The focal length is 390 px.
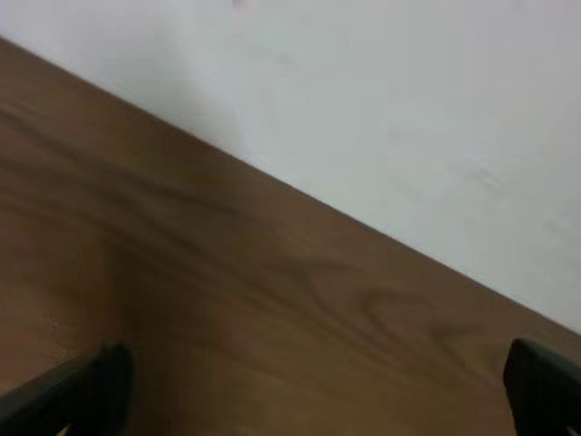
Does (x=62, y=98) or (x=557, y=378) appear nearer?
(x=557, y=378)

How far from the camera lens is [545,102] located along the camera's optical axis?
321 millimetres

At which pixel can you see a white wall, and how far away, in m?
[467,108], 0.342 m

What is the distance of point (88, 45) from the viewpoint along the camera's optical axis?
38.4 cm

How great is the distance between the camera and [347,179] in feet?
1.456

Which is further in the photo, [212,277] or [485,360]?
[485,360]

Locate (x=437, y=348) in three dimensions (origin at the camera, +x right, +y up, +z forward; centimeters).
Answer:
(17.4, -15.4, 45.3)

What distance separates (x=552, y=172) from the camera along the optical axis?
1.220 feet

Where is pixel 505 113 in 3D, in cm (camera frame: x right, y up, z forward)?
(19.1, 9.3, 33.8)

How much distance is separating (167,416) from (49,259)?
0.512 feet

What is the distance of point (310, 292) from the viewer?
0.415m

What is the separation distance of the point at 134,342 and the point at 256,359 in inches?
4.11

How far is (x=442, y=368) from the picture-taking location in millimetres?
443

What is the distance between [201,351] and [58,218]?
166 millimetres

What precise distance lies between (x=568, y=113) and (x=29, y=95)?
1.611 feet

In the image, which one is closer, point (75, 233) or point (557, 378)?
point (557, 378)

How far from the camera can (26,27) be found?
386 mm

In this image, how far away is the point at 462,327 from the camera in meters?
0.486
